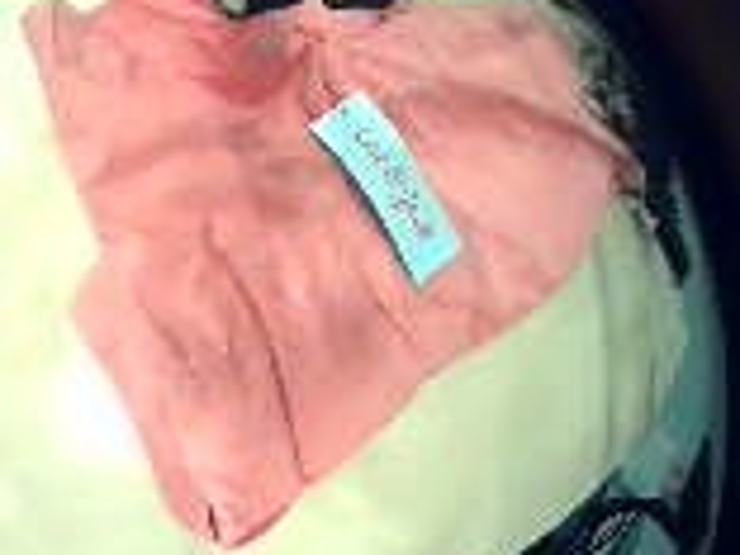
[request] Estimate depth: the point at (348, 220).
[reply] Seen from the camera, the point at (348, 220) lies at a depth of 197 millimetres.
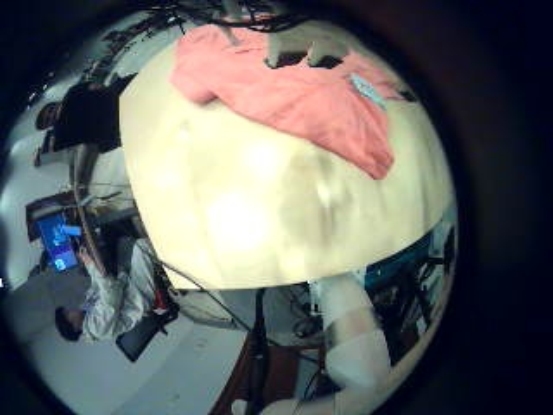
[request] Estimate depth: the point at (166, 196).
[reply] Seen from the camera, the point at (166, 196) lies at a depth of 271 millimetres.
